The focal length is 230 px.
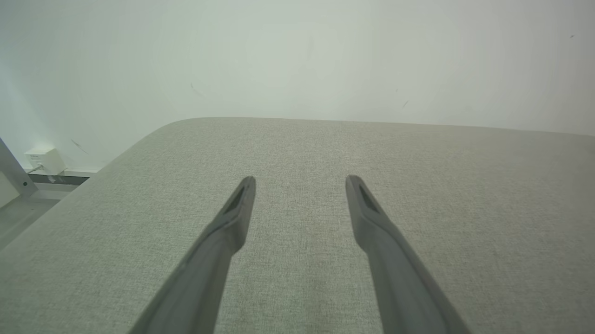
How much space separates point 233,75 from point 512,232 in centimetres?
61.8

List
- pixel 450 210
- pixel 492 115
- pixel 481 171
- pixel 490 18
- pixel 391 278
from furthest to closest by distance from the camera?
pixel 492 115, pixel 490 18, pixel 481 171, pixel 450 210, pixel 391 278

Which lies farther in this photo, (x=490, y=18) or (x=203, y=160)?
(x=490, y=18)

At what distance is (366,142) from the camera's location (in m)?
0.358

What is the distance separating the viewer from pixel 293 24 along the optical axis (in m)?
0.518

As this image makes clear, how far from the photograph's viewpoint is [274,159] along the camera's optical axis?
311 mm

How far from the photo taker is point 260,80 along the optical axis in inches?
23.10

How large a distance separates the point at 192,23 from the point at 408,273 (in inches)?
26.11

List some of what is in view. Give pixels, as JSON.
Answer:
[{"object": "small white box", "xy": [44, 160]}]

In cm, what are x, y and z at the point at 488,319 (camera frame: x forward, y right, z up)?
(16.0, 14.3, -10.9)

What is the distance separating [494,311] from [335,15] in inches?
23.10

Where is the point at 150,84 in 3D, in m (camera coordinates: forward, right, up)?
(0.596, -0.400, 0.247)

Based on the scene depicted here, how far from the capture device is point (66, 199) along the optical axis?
275 millimetres

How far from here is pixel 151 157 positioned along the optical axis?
0.337 meters

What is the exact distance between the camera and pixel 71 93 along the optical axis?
0.609 meters

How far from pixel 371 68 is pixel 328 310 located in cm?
56.8

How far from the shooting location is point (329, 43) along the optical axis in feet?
1.763
